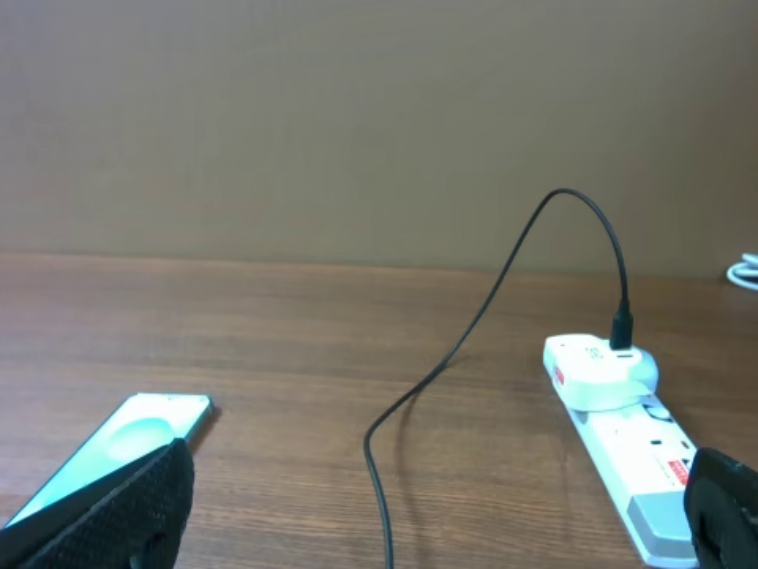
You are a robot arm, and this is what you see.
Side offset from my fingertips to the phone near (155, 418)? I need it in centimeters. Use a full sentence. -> The left/right gap between the gripper fingers and the phone near (155, 418) measures 20.9 centimeters to the left.
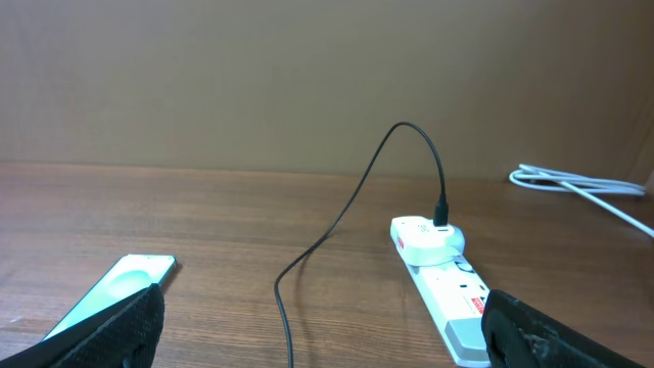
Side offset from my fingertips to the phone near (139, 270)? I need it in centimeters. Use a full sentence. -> The left/right gap between the gripper fingers and the phone near (139, 270) measures 20.9 centimeters to the left.
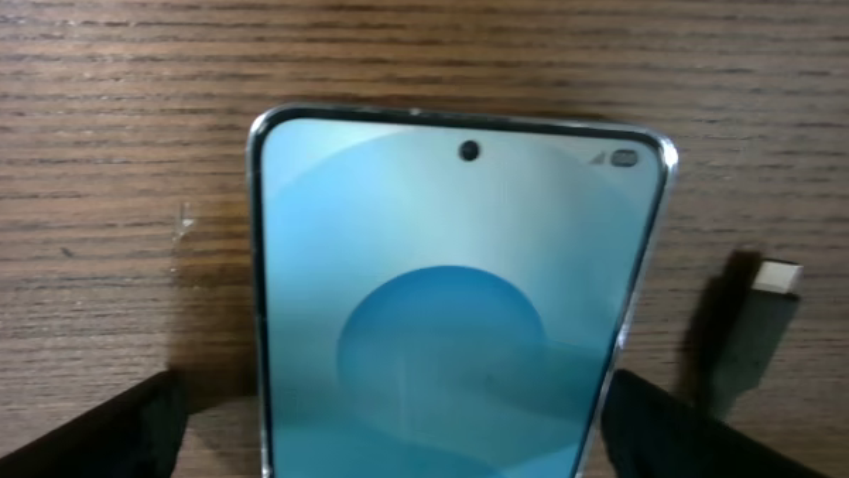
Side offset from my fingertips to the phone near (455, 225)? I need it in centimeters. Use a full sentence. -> The left/right gap between the gripper fingers and the phone near (455, 225) measures 1.1 centimeters to the right.
